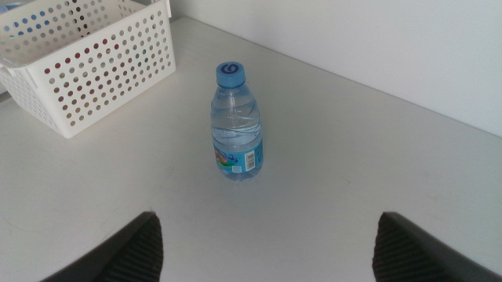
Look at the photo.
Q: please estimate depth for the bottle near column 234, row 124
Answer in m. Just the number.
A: 0.412
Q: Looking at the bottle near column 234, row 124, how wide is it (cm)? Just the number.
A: 6.0
